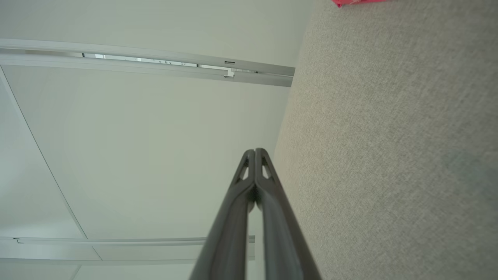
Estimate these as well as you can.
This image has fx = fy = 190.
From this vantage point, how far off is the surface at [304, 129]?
292 mm.
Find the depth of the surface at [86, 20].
548 mm.
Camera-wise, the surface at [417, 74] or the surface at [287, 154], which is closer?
The surface at [417, 74].
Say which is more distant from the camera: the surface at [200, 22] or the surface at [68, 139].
The surface at [68, 139].
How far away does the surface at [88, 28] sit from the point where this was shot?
559 mm.
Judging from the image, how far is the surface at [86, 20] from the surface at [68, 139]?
462 mm.
